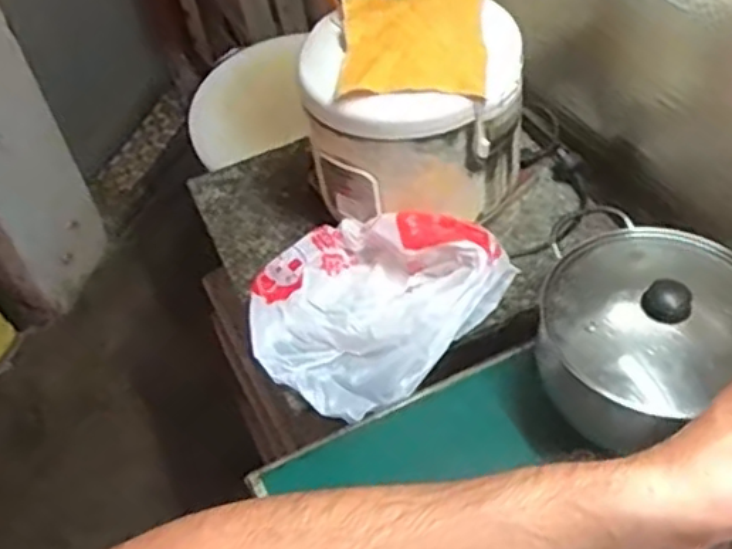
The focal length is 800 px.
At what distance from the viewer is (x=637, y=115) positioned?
110.8 centimetres

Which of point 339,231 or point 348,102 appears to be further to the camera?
point 339,231

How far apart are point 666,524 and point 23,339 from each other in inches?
83.35

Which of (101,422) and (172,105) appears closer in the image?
(101,422)

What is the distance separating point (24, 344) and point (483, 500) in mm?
2106

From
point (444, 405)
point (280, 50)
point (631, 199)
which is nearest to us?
point (444, 405)

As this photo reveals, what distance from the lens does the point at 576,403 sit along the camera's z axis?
810 mm

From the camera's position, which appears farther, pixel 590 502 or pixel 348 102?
pixel 348 102

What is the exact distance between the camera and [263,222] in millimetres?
1130

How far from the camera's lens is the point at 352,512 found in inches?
14.22

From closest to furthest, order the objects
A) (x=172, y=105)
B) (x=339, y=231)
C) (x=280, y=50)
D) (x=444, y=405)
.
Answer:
(x=444, y=405)
(x=339, y=231)
(x=280, y=50)
(x=172, y=105)

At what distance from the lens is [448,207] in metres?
0.974

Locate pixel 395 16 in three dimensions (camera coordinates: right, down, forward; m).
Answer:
(0.033, -0.294, 0.924)

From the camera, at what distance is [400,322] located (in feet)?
2.917

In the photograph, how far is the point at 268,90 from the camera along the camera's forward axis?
1.464 m

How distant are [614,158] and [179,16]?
1.698 meters

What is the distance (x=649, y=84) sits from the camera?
1082 mm

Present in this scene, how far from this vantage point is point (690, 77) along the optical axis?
101.5 cm

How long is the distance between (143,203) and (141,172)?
0.107 m

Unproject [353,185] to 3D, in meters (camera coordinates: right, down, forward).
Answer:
(-0.014, -0.107, 0.968)

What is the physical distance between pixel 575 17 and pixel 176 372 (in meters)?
1.354

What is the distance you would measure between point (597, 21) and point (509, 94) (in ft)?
0.982

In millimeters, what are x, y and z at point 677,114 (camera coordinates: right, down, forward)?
(407, -209, 1049)
